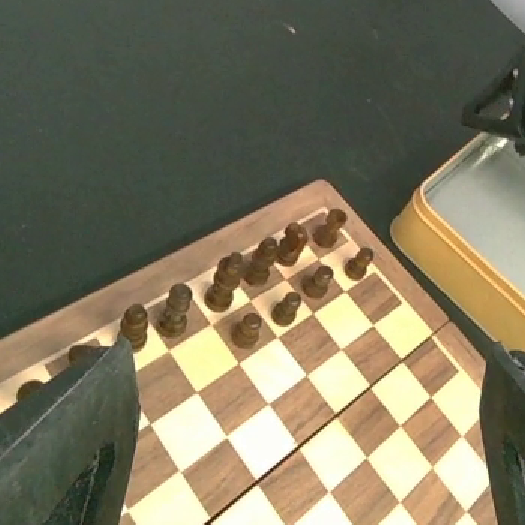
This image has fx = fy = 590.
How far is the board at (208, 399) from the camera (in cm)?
34.7
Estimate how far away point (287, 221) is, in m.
0.43
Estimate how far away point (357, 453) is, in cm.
34.3
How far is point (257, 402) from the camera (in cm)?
34.4
